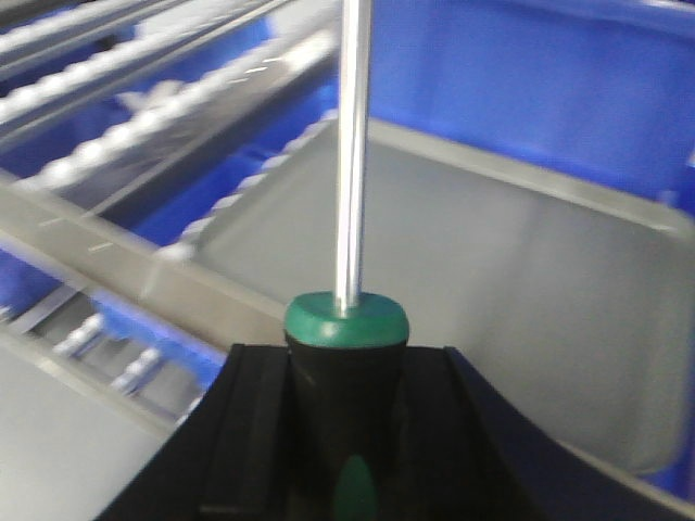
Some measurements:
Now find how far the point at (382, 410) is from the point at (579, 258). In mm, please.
360
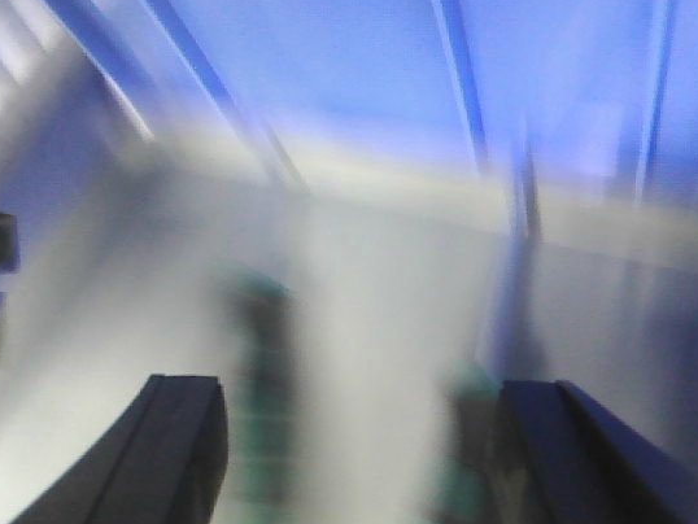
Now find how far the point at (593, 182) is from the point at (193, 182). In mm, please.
204
